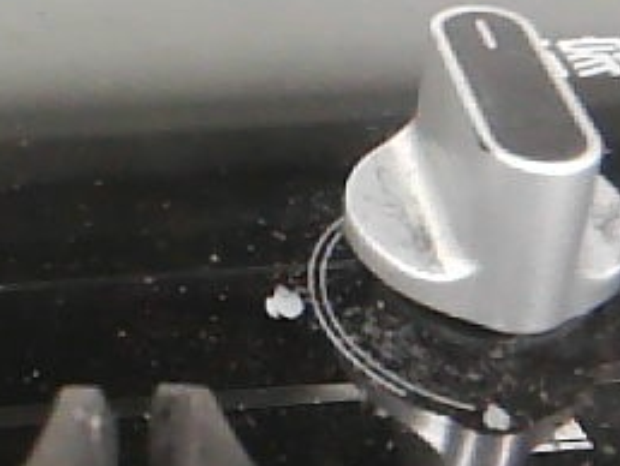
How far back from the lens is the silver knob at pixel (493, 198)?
16.8 centimeters.
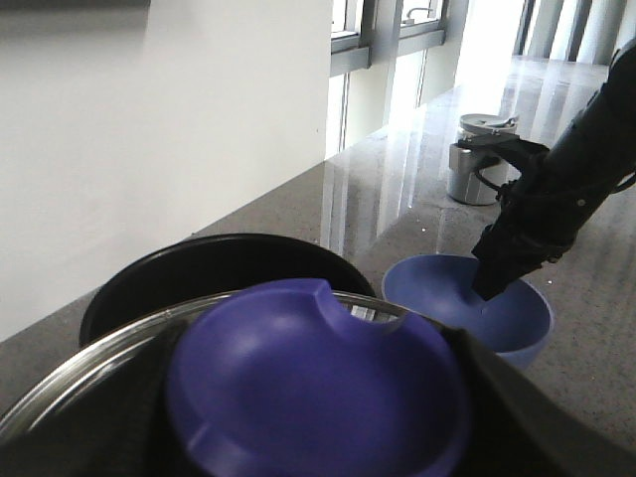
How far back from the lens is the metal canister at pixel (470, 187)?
75.4 centimeters.
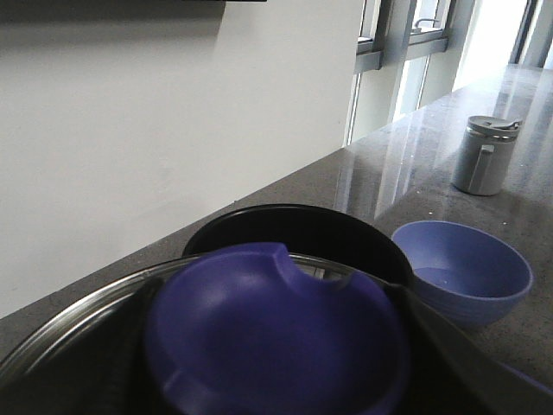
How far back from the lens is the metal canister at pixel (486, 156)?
72.0 centimeters.
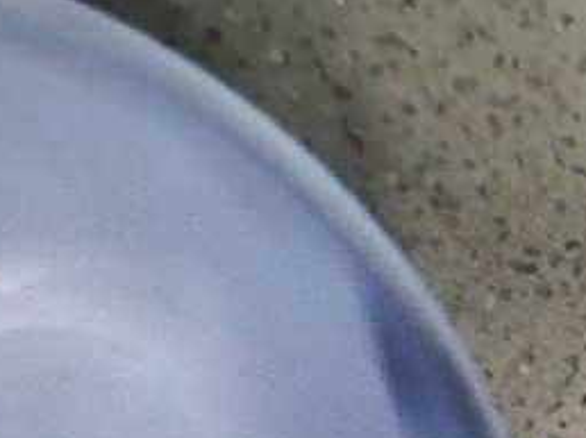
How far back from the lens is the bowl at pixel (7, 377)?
18.0 centimeters.
